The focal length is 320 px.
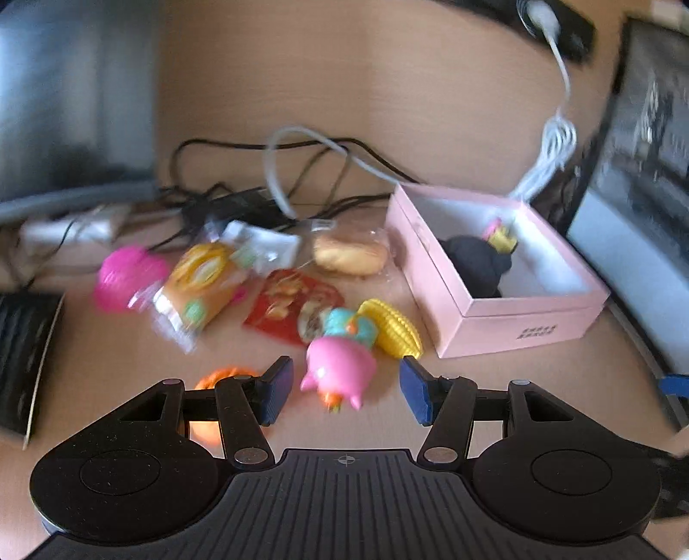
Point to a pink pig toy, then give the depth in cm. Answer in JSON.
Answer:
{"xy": [339, 366], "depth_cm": 19.5}

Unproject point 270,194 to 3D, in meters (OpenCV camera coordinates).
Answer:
(-0.091, -0.107, 0.368)

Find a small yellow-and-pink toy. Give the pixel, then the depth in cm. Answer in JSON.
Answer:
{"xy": [499, 234], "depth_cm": 34.1}

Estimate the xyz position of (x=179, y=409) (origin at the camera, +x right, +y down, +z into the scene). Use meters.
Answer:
(-0.043, 0.032, 0.071)

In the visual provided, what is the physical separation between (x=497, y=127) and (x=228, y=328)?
0.411 meters

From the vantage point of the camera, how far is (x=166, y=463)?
50 millimetres

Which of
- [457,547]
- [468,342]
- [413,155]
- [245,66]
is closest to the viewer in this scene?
[457,547]

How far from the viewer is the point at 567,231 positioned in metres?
0.395

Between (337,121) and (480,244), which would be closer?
(480,244)

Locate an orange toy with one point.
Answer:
(224,374)

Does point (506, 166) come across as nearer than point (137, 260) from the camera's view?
No

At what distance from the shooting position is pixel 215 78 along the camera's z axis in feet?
0.911

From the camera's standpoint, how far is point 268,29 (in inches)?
9.95

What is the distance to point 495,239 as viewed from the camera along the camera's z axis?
0.342 meters

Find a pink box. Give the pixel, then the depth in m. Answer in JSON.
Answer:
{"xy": [529, 314], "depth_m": 0.229}

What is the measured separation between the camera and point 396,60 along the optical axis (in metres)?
0.298

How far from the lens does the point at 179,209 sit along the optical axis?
1.160 feet

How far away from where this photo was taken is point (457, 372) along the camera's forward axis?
0.240 meters

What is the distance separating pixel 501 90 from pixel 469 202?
167 mm

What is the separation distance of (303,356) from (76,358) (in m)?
0.193

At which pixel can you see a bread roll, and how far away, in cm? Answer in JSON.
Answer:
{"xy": [349, 254], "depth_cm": 28.5}

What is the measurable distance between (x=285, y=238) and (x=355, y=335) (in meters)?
0.135

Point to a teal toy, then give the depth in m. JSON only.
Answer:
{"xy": [351, 325], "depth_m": 0.215}
